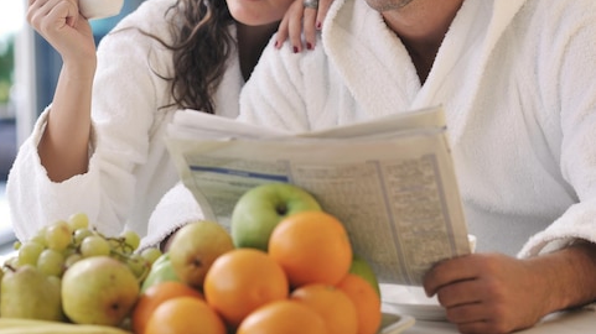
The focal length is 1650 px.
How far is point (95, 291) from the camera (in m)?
1.43
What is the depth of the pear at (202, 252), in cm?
145.3
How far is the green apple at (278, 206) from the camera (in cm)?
148.7
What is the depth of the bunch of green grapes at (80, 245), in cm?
153.6
